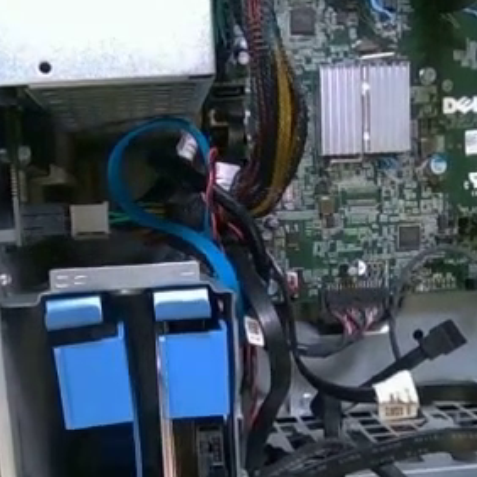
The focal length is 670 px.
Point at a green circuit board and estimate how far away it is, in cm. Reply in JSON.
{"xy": [403, 169], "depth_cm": 33.0}
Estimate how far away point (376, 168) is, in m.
0.329
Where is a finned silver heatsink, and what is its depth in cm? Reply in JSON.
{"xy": [367, 105], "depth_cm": 31.9}
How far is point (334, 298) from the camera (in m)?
0.337
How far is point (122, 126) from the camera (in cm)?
25.0
